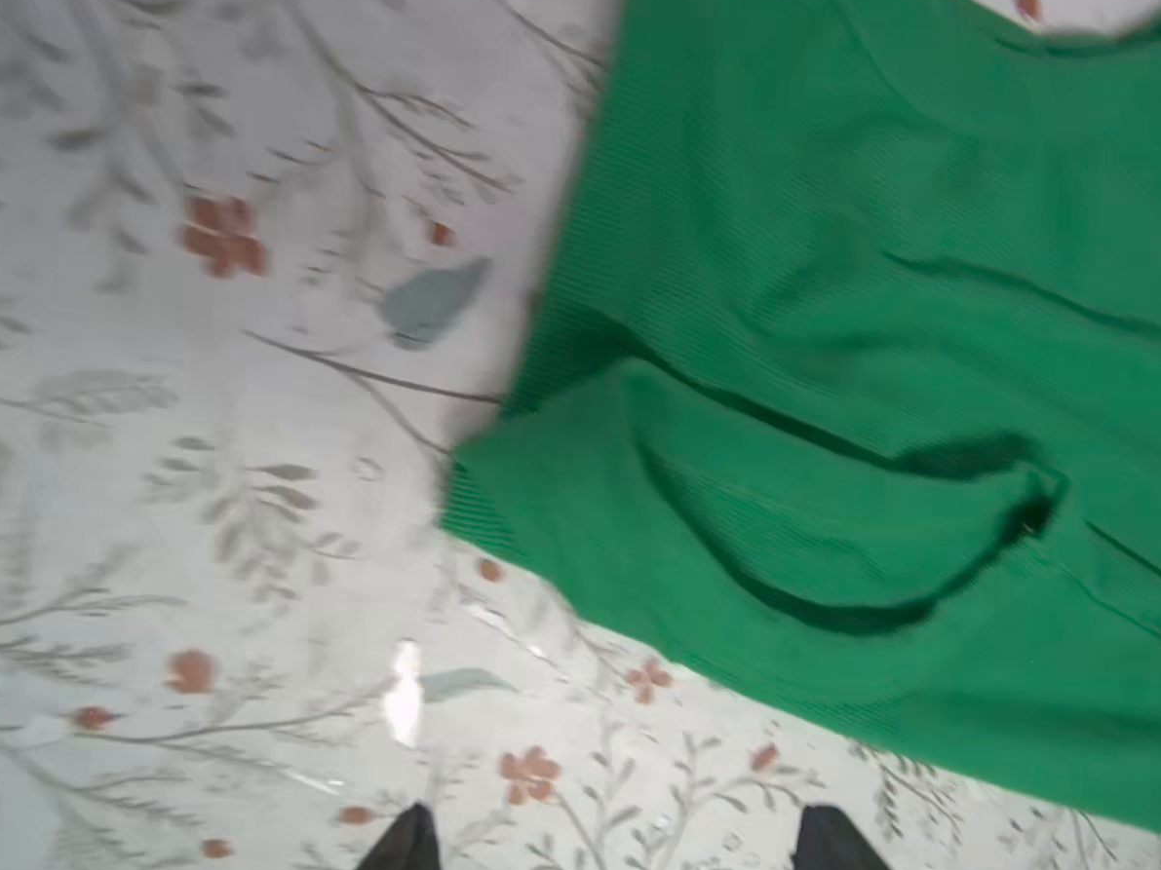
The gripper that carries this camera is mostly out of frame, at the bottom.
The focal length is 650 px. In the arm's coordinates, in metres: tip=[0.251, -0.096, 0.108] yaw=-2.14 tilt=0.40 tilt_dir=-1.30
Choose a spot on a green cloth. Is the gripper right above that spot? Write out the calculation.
Green cloth: pixel (1010, 422)
Going straight down, the gripper lands at: (527, 593)
Gap right in the picture ~ 0.169 m
Gap up in the picture ~ 0.043 m
Picture right, in the arm's axes = (cos(yaw), sin(yaw)) = (cos(-2.14), sin(-2.14)) = (-0.539, -0.842)
Picture up, in the arm's axes = (-sin(yaw), cos(yaw)) = (0.842, -0.539)
Move = gap right * picture right + gap up * picture up = 0.169 * (-0.539, -0.842) + 0.043 * (0.842, -0.539) = (-0.055, -0.165) m
Goal = tip + move = (0.251, -0.096) + (-0.055, -0.165) = (0.196, -0.261) m
Distance to move = sqrt((-0.055)**2 + (-0.165)**2) = 0.174 m
Lined up (within 0.02 m)? 0.174 >= 0.02, so no
